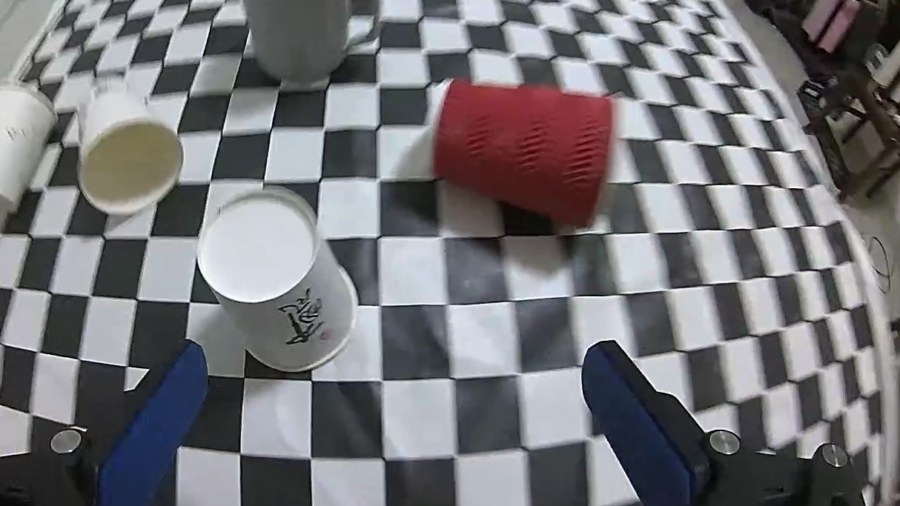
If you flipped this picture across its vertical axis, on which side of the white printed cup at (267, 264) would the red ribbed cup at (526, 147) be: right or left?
left

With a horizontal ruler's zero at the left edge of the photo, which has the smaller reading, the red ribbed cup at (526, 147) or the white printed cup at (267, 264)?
the white printed cup

